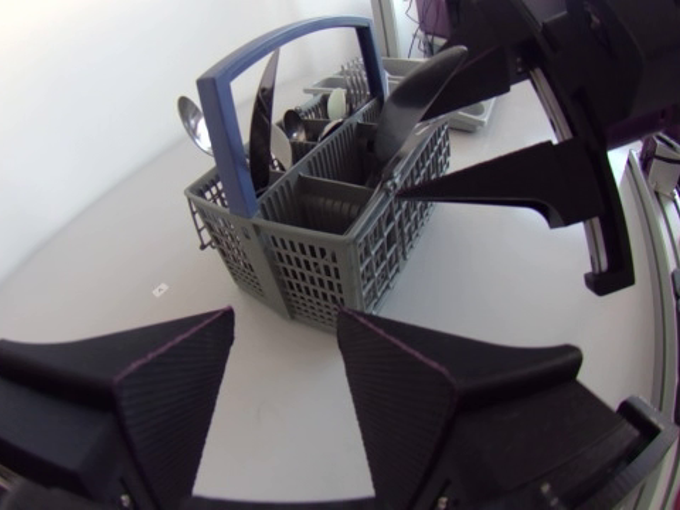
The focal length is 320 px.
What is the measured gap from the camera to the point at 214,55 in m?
0.643

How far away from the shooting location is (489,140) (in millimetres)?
454

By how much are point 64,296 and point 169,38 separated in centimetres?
59.1

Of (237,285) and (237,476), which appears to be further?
(237,285)

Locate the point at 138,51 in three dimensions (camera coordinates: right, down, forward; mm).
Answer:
(-411, -432, 477)

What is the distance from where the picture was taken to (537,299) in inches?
10.00

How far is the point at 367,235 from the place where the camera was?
18.3 cm

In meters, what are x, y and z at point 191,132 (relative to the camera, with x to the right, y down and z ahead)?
(-0.112, -0.095, 0.216)

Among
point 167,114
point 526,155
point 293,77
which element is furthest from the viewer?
point 293,77

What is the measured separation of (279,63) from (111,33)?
0.522 meters

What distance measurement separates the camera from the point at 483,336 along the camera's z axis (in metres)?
0.241

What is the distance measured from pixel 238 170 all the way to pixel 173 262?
0.772 ft

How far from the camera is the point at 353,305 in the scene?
209 millimetres

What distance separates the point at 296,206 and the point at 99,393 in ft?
0.686

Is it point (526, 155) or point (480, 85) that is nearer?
point (526, 155)

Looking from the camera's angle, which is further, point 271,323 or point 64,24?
point 64,24

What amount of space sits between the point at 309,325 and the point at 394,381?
0.210m

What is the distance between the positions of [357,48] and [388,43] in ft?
0.992

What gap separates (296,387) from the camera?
232 millimetres

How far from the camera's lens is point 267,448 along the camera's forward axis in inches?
7.78

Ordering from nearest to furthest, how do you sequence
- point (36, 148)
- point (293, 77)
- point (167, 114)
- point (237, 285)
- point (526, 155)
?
point (526, 155) < point (237, 285) < point (36, 148) < point (167, 114) < point (293, 77)

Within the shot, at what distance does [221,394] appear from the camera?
0.230 meters

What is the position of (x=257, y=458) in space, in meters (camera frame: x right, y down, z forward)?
(-0.052, 0.148, 0.192)
